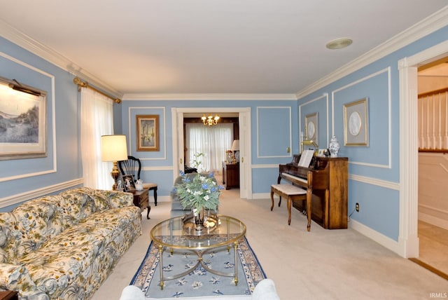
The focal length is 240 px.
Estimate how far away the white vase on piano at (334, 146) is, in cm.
375.4
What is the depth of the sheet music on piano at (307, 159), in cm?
420.3
